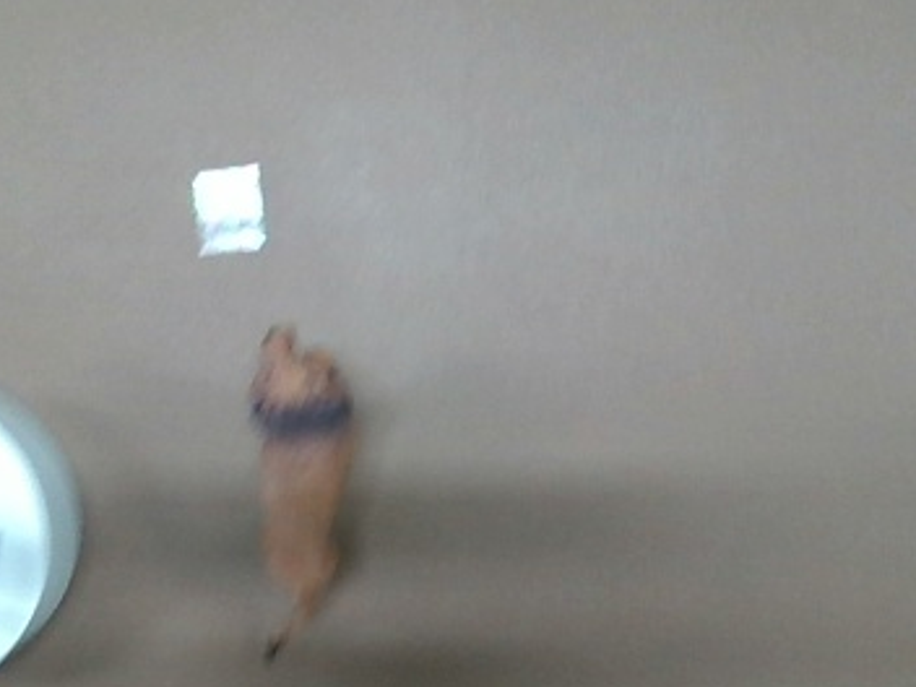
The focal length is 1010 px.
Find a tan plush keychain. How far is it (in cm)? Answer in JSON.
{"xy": [297, 396], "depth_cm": 31.8}
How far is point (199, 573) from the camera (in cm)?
39.7
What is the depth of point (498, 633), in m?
0.395
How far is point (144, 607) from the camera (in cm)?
39.9
